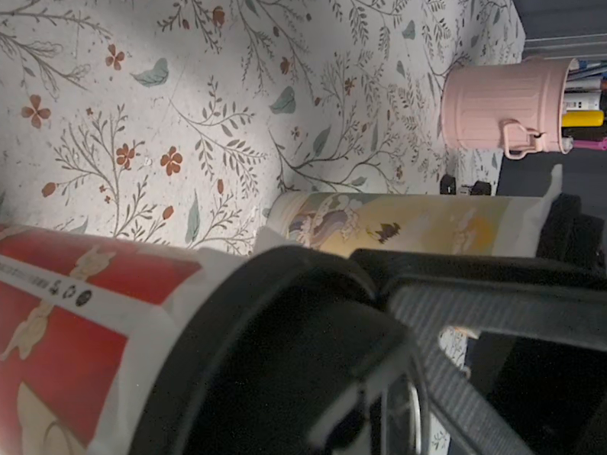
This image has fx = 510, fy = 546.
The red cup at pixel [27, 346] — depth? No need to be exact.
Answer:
about 0.11m
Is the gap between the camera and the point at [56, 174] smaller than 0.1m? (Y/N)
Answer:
N
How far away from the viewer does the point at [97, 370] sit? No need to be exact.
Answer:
about 0.10m
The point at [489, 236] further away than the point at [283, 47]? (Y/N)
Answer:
N
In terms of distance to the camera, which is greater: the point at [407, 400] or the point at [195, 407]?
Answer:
the point at [407, 400]
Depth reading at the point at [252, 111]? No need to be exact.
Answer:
about 0.36m
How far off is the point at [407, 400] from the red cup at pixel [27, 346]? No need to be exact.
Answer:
about 0.09m
